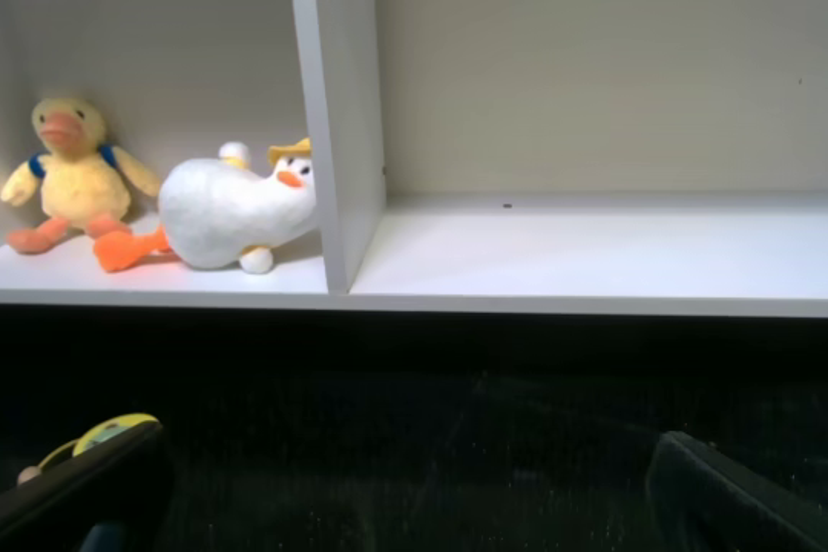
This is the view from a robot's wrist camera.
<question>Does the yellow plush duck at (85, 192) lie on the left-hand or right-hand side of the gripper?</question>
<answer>The answer is left.</answer>
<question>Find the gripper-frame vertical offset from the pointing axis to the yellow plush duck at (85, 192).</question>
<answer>Move 5.2 centimetres down.</answer>
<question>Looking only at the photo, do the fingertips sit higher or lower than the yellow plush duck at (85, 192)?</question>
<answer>The fingertips are lower in the photo.</answer>
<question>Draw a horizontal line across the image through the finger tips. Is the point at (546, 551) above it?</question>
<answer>No.</answer>
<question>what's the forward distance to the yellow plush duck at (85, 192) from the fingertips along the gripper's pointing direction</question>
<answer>Around 30.4 centimetres forward.</answer>
